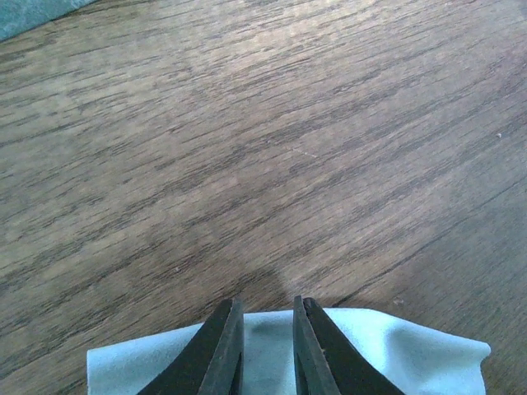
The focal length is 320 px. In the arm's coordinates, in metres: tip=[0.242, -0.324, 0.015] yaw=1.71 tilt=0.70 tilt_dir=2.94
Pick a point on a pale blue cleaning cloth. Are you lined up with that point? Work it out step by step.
Pale blue cleaning cloth: at (426, 361)
Where the gripper would land if lowered vertically: (263, 315)
Gap right in the picture ~ 0.056 m
Gap up in the picture ~ -0.017 m
Picture right, in the arm's axes = (cos(yaw), sin(yaw)) = (cos(1.71), sin(1.71)) = (-0.139, 0.990)
Picture up, in the arm's axes = (-sin(yaw), cos(yaw)) = (-0.990, -0.139)
Move = gap right * picture right + gap up * picture up = 0.056 * (-0.139, 0.990) + (-0.017) * (-0.990, -0.139) = (0.009, 0.058) m
Goal = tip + move = (0.242, -0.324) + (0.009, 0.058) = (0.251, -0.266) m
Length of the move = sqrt(0.009**2 + 0.058**2) = 0.059 m
Lined up (within 0.02 m)? 0.059 >= 0.02, so no
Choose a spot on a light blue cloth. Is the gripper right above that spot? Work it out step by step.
Light blue cloth: at (20, 16)
Where the gripper would land if lowered vertically: (263, 315)
Gap right in the picture ~ -0.075 m
Gap up in the picture ~ 0.087 m
Picture right, in the arm's axes = (cos(yaw), sin(yaw)) = (cos(1.71), sin(1.71)) = (-0.139, 0.990)
Picture up, in the arm's axes = (-sin(yaw), cos(yaw)) = (-0.990, -0.139)
Move = gap right * picture right + gap up * picture up = -0.075 * (-0.139, 0.990) + 0.087 * (-0.990, -0.139) = (-0.076, -0.086) m
Goal = tip + move = (0.242, -0.324) + (-0.076, -0.086) = (0.166, -0.410) m
Length of the move = sqrt((-0.076)**2 + (-0.086)**2) = 0.115 m
Lined up (within 0.02 m)? 0.115 >= 0.02, so no
